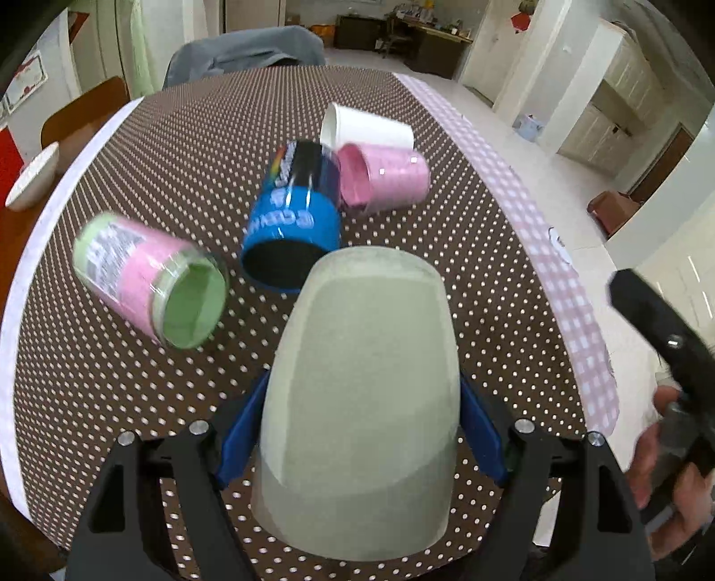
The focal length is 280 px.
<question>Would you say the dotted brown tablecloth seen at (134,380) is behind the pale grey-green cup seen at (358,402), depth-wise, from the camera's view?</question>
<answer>yes</answer>
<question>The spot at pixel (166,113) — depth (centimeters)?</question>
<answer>30.0 cm</answer>
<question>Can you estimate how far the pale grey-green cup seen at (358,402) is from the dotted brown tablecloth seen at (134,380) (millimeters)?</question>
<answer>170 mm</answer>
